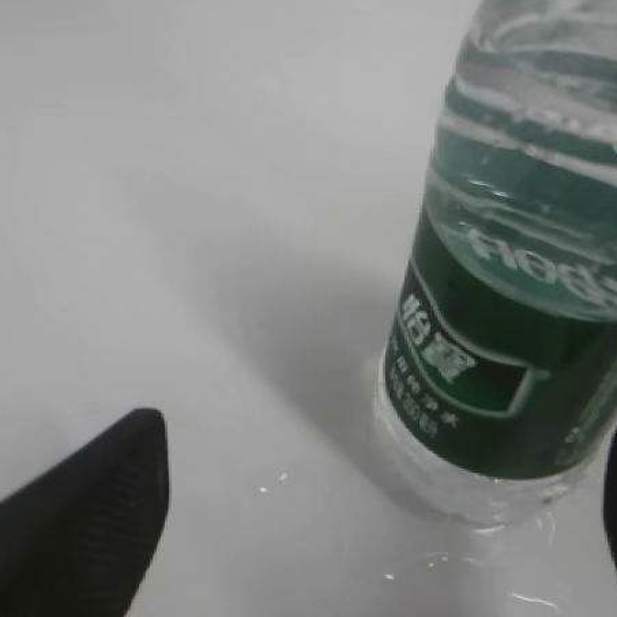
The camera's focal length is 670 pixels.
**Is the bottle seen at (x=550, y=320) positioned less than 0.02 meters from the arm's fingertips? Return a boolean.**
false

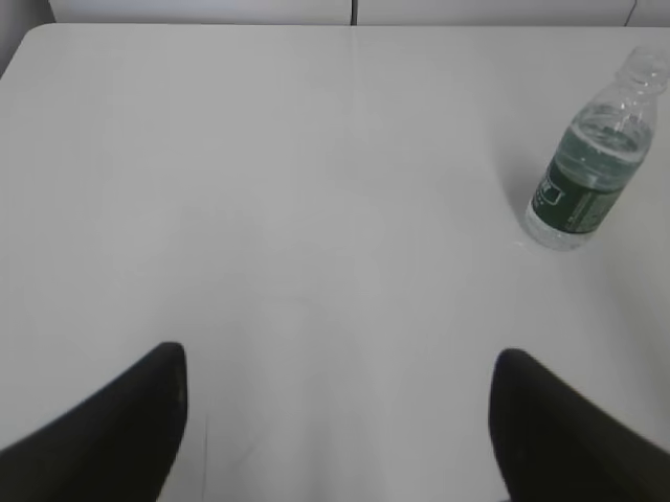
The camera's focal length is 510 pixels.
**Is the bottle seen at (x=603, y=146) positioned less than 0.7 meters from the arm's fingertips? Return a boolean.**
true

